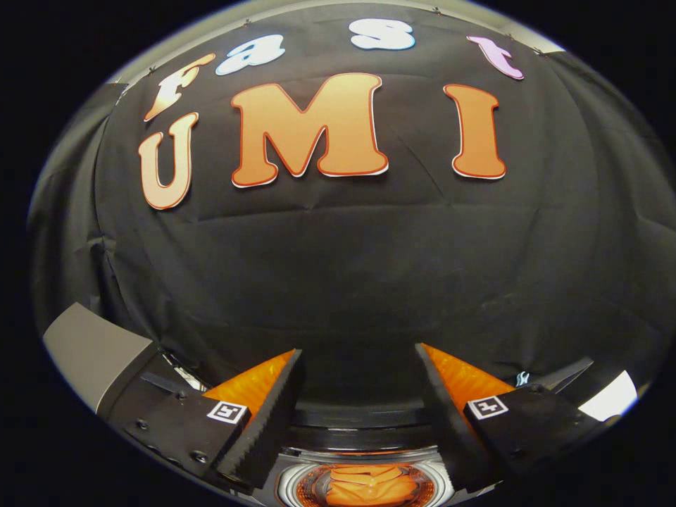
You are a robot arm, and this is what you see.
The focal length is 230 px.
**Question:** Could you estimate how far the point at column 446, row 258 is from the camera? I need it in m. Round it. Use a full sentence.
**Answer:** The estimated depth of the point at column 446, row 258 from the camera is 0.52 meters.

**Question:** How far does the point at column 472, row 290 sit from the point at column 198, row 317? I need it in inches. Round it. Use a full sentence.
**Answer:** The distance separating the point at column 198, row 317 and the point at column 472, row 290 is roughly 36 inches.

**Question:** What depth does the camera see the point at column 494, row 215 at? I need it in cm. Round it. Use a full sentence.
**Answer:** From the lens, the point at column 494, row 215 is about 47 centimeters away.

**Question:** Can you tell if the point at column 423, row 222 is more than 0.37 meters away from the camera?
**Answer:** Yes

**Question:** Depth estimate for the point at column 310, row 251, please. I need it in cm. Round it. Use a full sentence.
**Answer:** In this image, the depth of the point at column 310, row 251 is roughly 55 centimeters.

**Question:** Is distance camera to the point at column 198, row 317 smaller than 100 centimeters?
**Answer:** Yes

